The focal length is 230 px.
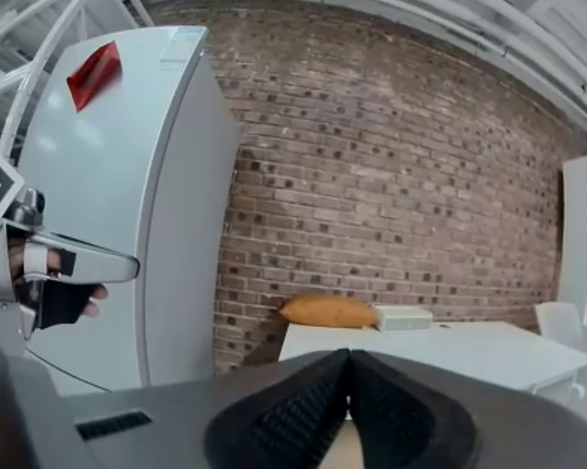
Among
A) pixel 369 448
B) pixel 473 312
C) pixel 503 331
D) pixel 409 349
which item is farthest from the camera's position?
pixel 473 312

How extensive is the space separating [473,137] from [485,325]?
1.087 meters

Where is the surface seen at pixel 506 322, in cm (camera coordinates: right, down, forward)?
(127.4, 55.8, 93.6)

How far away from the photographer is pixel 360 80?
3.352 ft

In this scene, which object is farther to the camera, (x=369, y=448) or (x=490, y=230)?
(x=490, y=230)

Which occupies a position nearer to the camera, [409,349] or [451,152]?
[409,349]

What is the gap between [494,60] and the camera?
973 mm

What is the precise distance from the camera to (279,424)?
0.206 feet

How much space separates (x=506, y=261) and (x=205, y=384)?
5.065 feet

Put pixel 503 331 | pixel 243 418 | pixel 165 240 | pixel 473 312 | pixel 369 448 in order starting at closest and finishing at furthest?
1. pixel 243 418
2. pixel 369 448
3. pixel 165 240
4. pixel 503 331
5. pixel 473 312

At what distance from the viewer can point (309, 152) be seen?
102.0cm

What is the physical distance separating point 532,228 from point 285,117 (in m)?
1.641

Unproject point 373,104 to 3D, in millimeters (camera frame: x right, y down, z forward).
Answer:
(377, -672, 1013)

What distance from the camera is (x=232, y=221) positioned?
1.029 metres

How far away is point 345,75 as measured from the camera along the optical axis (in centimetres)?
102.6

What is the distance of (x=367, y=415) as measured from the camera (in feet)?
0.270

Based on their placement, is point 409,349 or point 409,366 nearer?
point 409,366

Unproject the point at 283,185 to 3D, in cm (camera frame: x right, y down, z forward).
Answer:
(-4.7, -22.0, 102.1)

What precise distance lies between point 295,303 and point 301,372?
78.8 centimetres

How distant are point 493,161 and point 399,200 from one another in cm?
71.4

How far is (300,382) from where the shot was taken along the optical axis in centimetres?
7.6

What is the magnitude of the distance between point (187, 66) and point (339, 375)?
603 millimetres

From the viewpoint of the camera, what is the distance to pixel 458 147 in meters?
0.984
